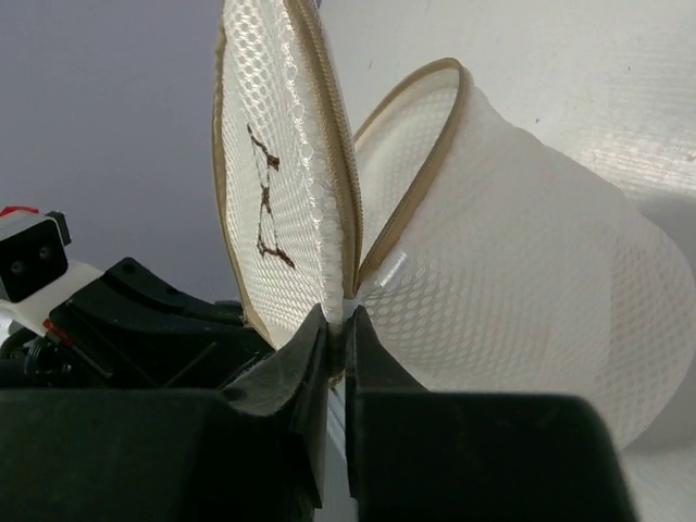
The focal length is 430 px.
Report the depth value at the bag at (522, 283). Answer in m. 0.157
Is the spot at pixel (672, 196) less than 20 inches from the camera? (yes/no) Yes
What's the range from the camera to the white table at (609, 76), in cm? 26.8
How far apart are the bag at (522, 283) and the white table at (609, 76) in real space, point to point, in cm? 19.4
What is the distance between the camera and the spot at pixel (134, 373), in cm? 24.8
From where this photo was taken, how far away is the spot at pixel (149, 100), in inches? 25.9
